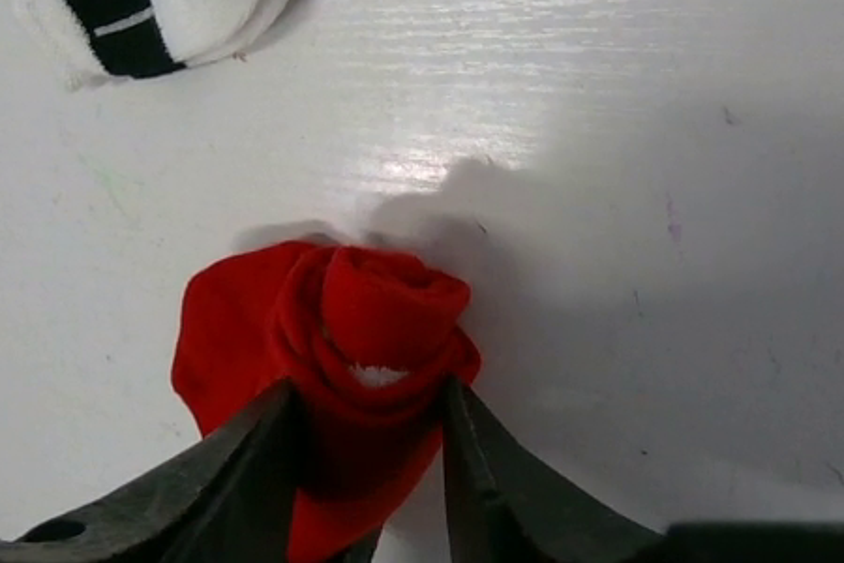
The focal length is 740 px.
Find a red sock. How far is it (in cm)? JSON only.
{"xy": [351, 321], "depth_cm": 13.3}
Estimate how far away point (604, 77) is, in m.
0.12
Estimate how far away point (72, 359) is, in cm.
25.4
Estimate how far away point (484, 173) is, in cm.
13.9
